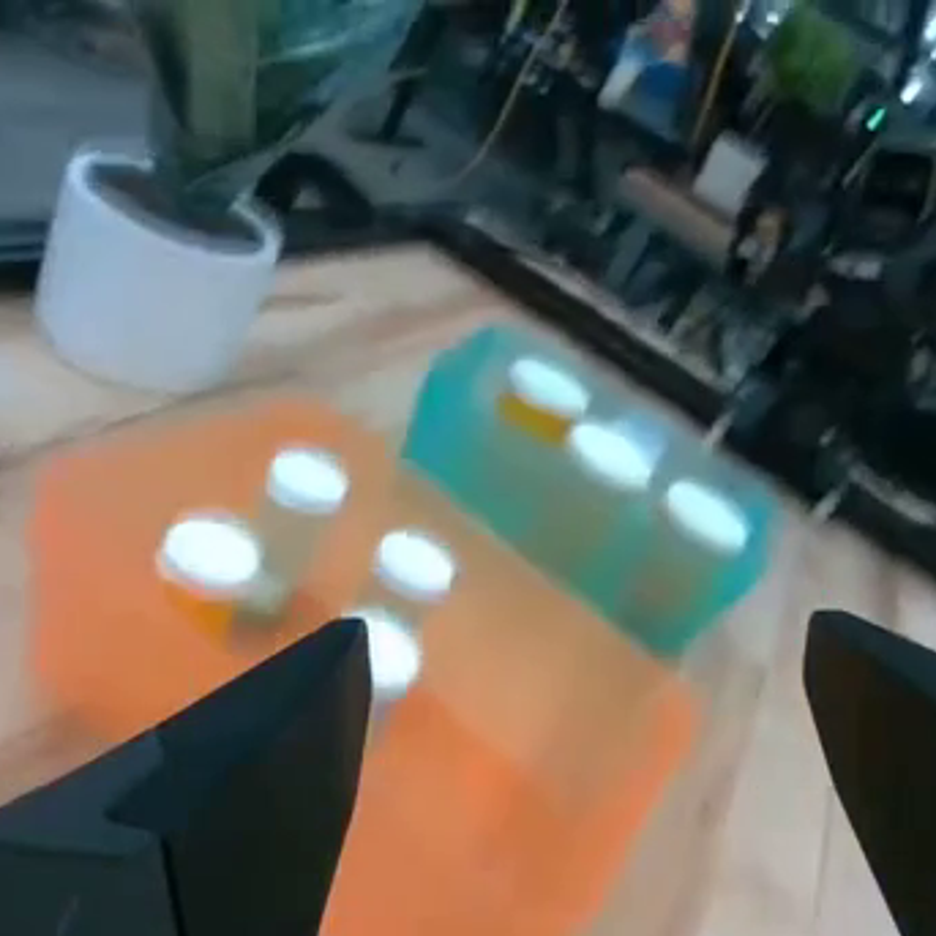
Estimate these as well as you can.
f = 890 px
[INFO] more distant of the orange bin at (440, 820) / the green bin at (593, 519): green bin
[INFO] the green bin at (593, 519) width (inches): 7.0
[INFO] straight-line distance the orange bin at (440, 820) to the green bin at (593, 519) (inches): 6.6
